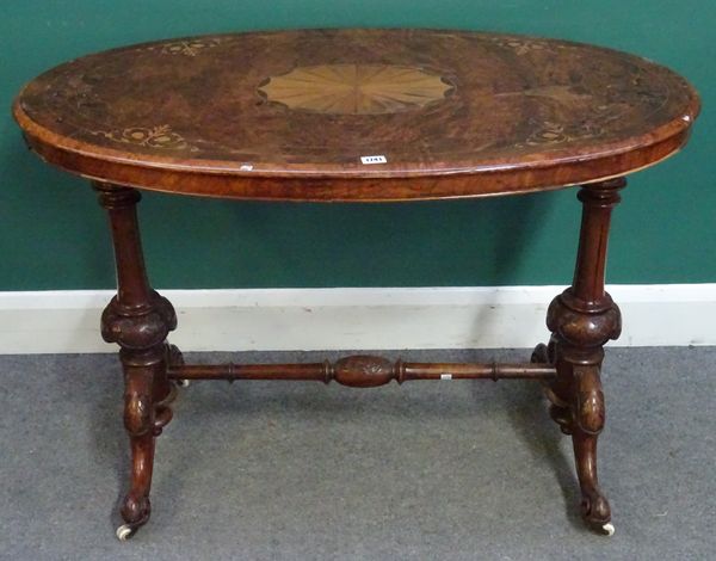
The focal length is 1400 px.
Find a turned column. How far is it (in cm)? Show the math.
Location: (136, 350)
Endpoints: (127, 187), (146, 522)
Apparent size = sqrt((146 - 127)^2 + (522 - 187)^2) = 336 px
Real size ≈ 59.7 cm
Distance = focal length * real size / apparent size = 1400 * 59.7 / 336 = 248.8 cm
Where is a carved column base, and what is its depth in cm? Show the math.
Location: (580, 387)
Endpoints: (571, 289), (592, 528)
Apparent size = sqrt((592 - 571)^2 + (528 - 289)^2) = 240 px
Real size ≈ 42.9 cm
Distance = focal length * real size / apparent size = 1400 * 42.9 / 240 = 250.2 cm
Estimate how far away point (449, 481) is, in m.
2.623
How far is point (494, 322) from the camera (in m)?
3.000
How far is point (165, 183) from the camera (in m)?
2.032
